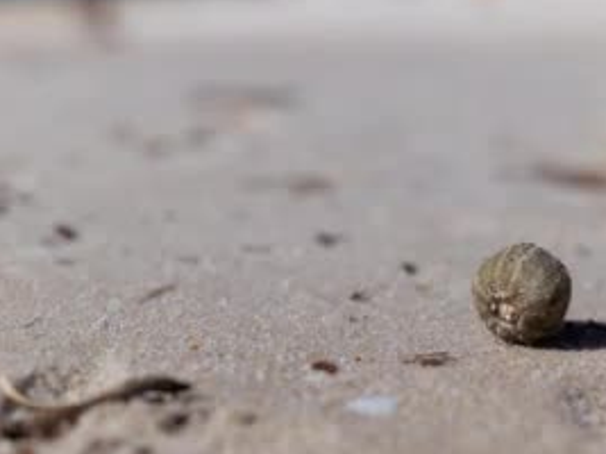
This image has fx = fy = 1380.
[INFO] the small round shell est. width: 20 mm.
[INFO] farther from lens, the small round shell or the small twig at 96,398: The small round shell.
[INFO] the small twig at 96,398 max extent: 32 mm.
